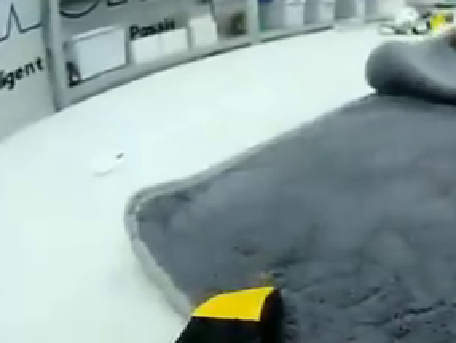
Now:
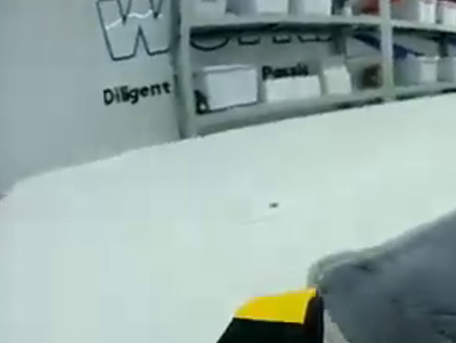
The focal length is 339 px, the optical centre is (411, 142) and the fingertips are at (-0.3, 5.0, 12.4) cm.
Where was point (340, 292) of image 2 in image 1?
[157, 222]
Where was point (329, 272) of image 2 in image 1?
[146, 202]
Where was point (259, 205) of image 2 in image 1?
[107, 158]
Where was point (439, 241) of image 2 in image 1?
[251, 169]
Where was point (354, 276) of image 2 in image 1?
[171, 206]
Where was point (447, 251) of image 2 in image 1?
[258, 177]
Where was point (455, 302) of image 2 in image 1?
[263, 224]
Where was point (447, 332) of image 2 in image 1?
[251, 252]
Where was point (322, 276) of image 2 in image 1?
[139, 207]
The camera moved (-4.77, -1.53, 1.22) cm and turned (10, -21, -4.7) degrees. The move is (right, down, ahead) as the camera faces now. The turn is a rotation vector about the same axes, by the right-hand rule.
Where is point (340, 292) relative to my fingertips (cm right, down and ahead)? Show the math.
Match in image 1: (157, 222)
Lens distortion: too large to triangulate
Depth ≈ 17.4 cm
Right of the camera ≈ -4.0 cm
Down from the camera ≈ 8.5 cm
From the fingertips = (right, down, depth) - fingertips = (-4.0, 8.5, 17.4) - (-0.3, 5.0, 12.4) = (-3.7, 3.5, 5.0) cm
Between the fingers? no
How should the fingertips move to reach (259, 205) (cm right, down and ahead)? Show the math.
Match in image 1: (107, 158)
Lens distortion: too large to triangulate
Depth ≈ 31.0 cm
Right of the camera ≈ -15.2 cm
Down from the camera ≈ 6.3 cm
From the fingertips = (right, down, depth) - fingertips = (-15.2, 6.3, 31.0) - (-0.3, 5.0, 12.4) = (-14.9, 1.3, 18.6) cm
Between the fingers? no
